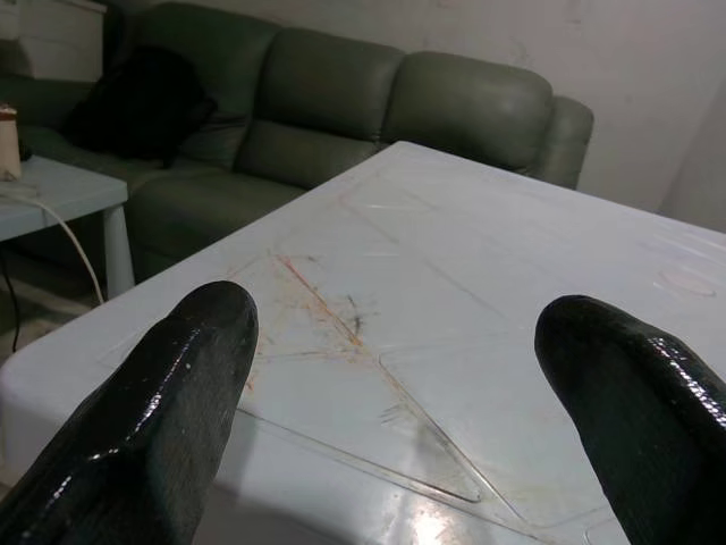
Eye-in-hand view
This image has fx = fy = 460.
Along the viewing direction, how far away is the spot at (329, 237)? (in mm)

375

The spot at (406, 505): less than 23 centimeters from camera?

Yes

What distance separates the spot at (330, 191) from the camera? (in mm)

494

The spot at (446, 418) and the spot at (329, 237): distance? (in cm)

20.0

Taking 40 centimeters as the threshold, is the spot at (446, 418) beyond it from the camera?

No

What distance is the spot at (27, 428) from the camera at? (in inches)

6.9

